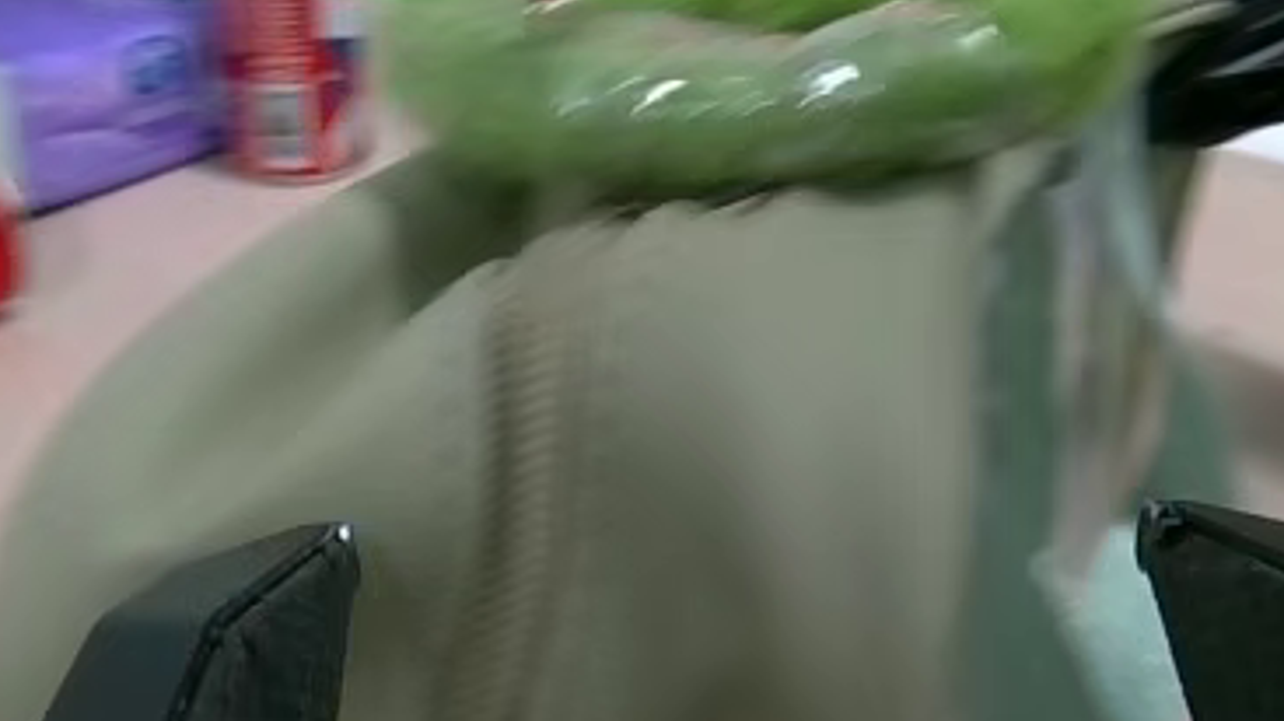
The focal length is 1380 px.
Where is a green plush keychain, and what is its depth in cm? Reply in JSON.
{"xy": [949, 33], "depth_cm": 12.4}
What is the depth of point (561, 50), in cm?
12.8
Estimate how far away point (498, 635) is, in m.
0.112
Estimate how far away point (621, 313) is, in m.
0.113
